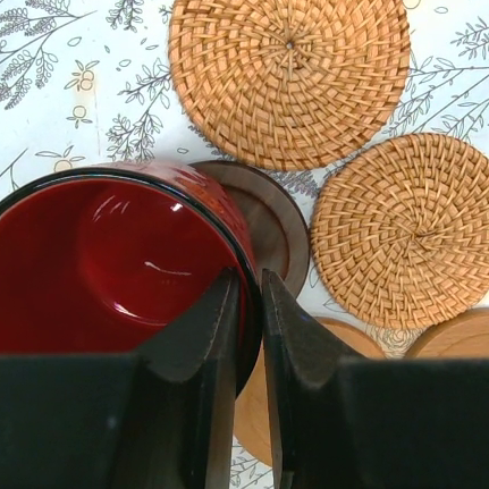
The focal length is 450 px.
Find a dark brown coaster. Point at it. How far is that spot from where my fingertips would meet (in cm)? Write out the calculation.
Where the fingertips would meet: pixel (251, 279), depth ≈ 14.9 cm
Dark brown coaster: pixel (276, 221), depth ≈ 21.1 cm
Ahead = object depth - fingertip depth = 21.1 - 14.9 = 6.2 cm
Right of the fingertips ≈ 1.1 cm
Down from the fingertips ≈ -2.0 cm
Straight-line distance = √(ahead² + right² + down²) = √(6.2² + 1.1² + (-2.0)²) = 6.6 cm
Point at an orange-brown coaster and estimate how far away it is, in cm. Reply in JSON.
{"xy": [485, 331], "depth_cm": 22.5}
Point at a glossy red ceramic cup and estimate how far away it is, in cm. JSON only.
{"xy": [94, 255], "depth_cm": 17.8}
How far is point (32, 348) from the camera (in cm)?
14.0
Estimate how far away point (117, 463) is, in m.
0.034
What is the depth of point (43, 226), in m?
0.143
